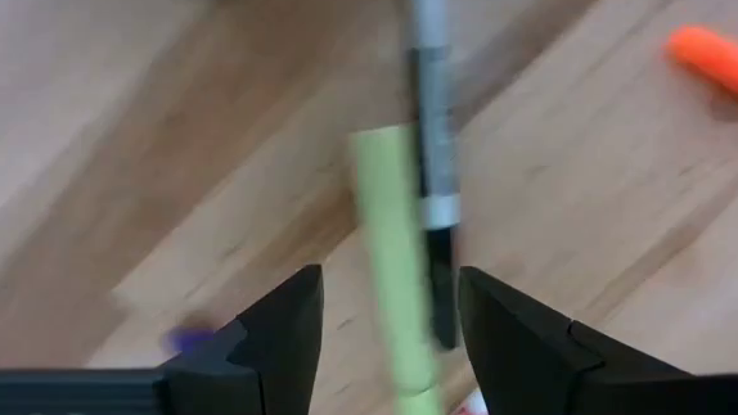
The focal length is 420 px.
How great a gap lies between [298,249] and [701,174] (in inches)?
6.18

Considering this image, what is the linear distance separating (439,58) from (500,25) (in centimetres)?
2.9

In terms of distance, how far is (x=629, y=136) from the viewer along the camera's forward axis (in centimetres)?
15.6

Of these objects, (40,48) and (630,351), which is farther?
(40,48)

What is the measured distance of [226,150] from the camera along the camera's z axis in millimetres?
139

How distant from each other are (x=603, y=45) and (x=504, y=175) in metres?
0.06

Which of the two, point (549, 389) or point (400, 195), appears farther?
point (400, 195)

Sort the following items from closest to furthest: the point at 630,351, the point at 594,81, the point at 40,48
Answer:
1. the point at 630,351
2. the point at 40,48
3. the point at 594,81

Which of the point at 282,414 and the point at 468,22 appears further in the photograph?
the point at 468,22

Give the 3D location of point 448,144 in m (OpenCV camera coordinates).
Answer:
(0.026, -0.021, 0.140)

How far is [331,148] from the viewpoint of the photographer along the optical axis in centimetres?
14.3

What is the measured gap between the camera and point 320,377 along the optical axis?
0.513 ft

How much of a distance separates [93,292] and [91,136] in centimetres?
5.3

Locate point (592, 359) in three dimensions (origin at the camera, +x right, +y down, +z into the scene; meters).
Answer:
(0.034, 0.023, 0.063)

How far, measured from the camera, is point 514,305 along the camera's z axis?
8.3 cm

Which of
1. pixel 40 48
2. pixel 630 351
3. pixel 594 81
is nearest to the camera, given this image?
pixel 630 351

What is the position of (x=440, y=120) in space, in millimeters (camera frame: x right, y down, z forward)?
(23, -28, 137)

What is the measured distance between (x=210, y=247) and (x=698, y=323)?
19.8 cm

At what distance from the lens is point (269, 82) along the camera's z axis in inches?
5.40

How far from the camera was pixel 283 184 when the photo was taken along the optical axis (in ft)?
0.47

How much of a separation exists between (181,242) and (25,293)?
5.6cm

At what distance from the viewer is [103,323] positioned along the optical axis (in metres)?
0.14

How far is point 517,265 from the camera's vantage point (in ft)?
0.52
